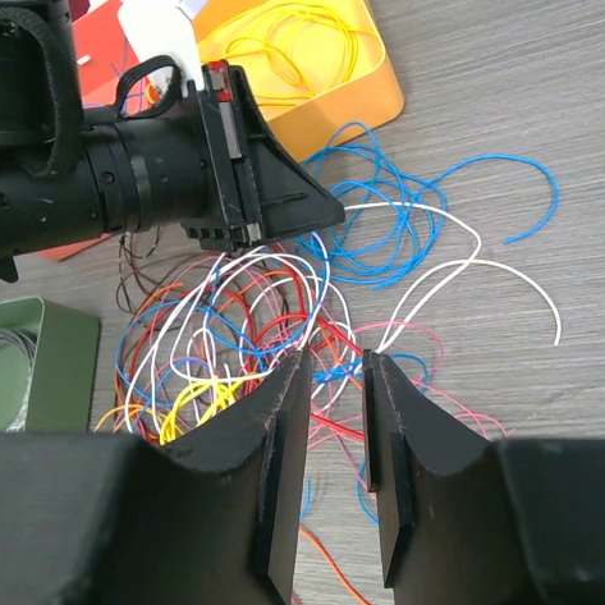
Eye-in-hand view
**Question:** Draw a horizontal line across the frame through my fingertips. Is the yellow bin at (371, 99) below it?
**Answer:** No.

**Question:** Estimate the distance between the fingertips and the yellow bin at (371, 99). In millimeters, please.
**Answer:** 268 millimeters.

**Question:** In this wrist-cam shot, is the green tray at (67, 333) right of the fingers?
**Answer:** No.

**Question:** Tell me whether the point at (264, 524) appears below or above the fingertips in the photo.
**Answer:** Below.

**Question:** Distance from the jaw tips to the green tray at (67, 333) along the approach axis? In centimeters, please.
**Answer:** 16.1 centimeters.

